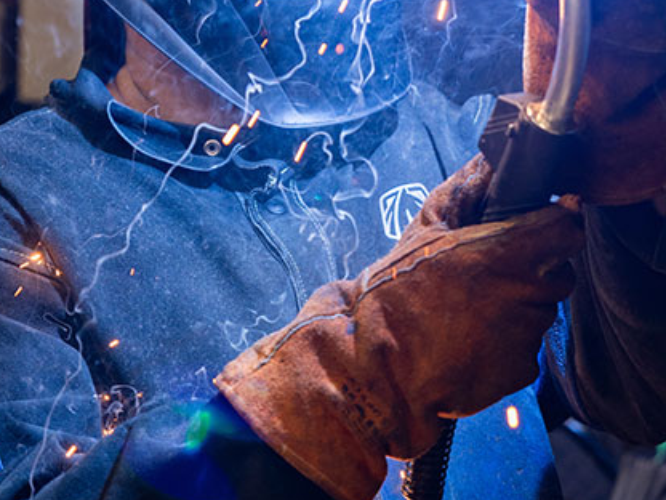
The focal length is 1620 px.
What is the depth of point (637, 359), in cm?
109.4
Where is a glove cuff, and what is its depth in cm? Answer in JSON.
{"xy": [308, 411], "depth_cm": 99.9}
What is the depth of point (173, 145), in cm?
117.7
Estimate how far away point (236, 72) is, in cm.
121.4
